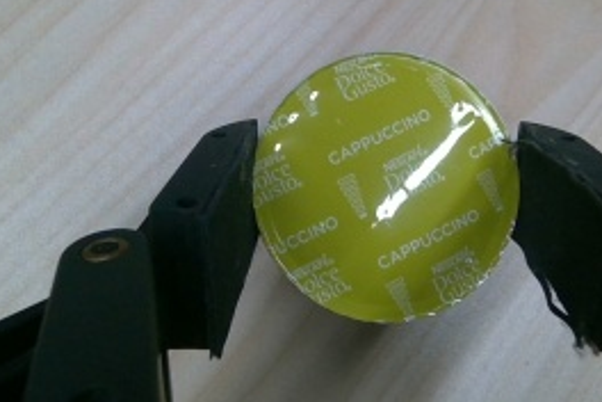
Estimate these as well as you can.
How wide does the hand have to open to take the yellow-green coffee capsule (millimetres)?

46 millimetres.

